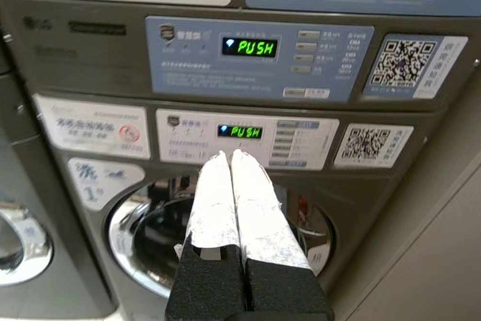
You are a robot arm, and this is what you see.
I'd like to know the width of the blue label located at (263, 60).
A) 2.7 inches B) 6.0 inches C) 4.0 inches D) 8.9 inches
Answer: C)
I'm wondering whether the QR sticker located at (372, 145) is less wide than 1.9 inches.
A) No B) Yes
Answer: A)
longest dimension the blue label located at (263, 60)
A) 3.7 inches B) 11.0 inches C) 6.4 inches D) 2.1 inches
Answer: B)
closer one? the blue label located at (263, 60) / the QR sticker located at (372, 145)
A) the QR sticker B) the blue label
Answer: B)
